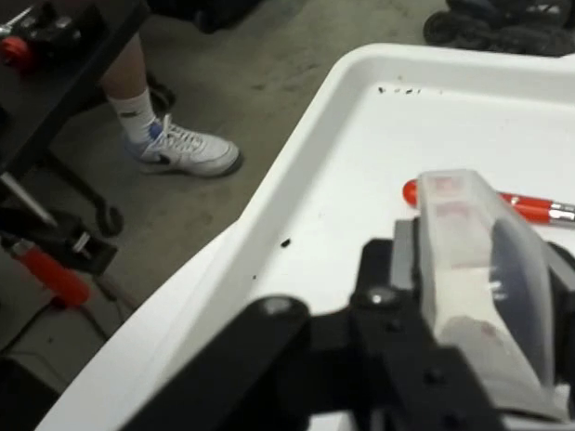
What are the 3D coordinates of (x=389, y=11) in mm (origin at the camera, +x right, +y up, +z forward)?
(298, 595, 1950)

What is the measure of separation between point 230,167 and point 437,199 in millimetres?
1571

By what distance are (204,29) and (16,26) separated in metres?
1.718

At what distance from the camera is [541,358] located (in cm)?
13.1

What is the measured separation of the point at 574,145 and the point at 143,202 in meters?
1.472

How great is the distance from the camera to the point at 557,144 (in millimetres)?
396

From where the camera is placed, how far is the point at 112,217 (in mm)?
1710

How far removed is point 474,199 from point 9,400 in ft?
1.497

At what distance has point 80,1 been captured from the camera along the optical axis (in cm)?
54.2

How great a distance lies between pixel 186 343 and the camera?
0.367m

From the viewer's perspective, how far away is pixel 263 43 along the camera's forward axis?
2051 mm

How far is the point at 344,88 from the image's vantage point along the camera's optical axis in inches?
18.16

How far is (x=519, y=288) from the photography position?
0.474ft

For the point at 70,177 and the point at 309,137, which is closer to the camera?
the point at 309,137

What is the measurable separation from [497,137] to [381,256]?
0.290 metres

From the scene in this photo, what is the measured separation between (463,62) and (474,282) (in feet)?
1.070

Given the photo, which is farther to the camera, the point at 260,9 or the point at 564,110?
the point at 260,9

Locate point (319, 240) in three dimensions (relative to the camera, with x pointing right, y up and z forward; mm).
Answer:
(19, -15, 410)

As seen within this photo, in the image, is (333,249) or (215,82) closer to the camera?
(333,249)

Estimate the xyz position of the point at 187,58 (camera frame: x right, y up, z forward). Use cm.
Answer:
(-30.7, 48.5, 211.3)

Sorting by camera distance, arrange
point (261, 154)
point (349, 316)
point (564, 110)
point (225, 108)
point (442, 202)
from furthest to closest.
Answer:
1. point (225, 108)
2. point (261, 154)
3. point (564, 110)
4. point (442, 202)
5. point (349, 316)

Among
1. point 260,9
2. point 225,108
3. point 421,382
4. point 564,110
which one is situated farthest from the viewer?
point 260,9

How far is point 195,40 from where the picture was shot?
2.170 m
